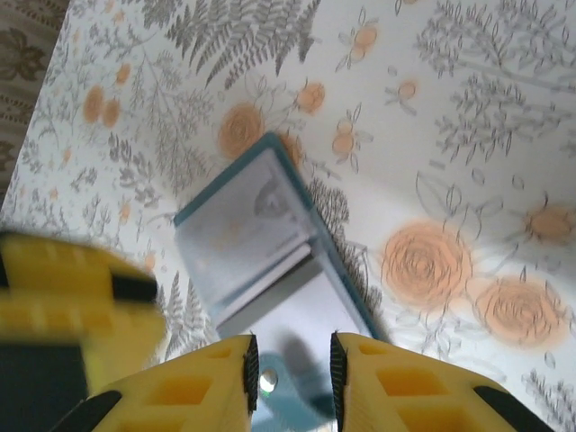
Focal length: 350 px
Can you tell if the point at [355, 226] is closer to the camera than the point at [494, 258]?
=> Nope
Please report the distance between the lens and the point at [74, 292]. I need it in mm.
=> Approx. 149 mm
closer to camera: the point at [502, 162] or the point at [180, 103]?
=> The point at [502, 162]
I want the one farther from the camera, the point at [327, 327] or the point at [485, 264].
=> The point at [327, 327]
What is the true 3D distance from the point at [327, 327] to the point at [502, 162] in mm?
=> Approx. 112 mm
